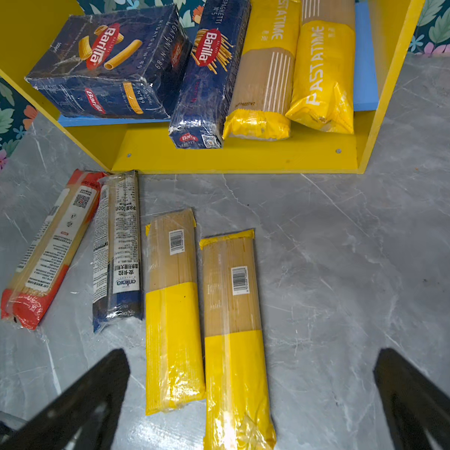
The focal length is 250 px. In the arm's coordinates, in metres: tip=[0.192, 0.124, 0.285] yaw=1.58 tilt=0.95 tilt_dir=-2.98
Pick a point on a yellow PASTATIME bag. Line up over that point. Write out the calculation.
Yellow PASTATIME bag: at (257, 119)
Where the gripper would land: (291, 355)
Offset right in the image ≈ -0.010 m
Offset up in the image ≈ 0.225 m
Image right, in the arm's axes = (cos(yaw), sin(yaw)) = (cos(1.58), sin(1.58)) = (-0.009, 1.000)
Image up, in the arm's axes = (-sin(yaw), cos(yaw)) = (-1.000, -0.009)
Move = offset right * image right + offset up * image up = -0.010 * (-0.009, 1.000) + 0.225 * (-1.000, -0.009) = (-0.225, -0.012) m
New position = tip + move = (0.192, 0.124) + (-0.225, -0.012) = (-0.033, 0.112) m
Distance to move = sqrt((-0.225)^2 + (-0.012)^2) = 0.225 m
Lined up already (within 0.02 m)? 0.225 >= 0.02, so no
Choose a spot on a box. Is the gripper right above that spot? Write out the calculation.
Box: at (110, 69)
Where the gripper would land: (291, 355)
Offset right in the image ≈ -0.201 m
Offset up in the image ≈ 0.318 m
Image right, in the arm's axes = (cos(yaw), sin(yaw)) = (cos(1.58), sin(1.58)) = (-0.009, 1.000)
Image up, in the arm's axes = (-sin(yaw), cos(yaw)) = (-1.000, -0.009)
Move = offset right * image right + offset up * image up = -0.201 * (-0.009, 1.000) + 0.318 * (-1.000, -0.009) = (-0.316, -0.204) m
New position = tip + move = (0.192, 0.124) + (-0.316, -0.204) = (-0.124, -0.080) m
Distance to move = sqrt((-0.316)^2 + (-0.204)^2) = 0.376 m
Lined up (within 0.02 m)? 0.376 >= 0.02, so no
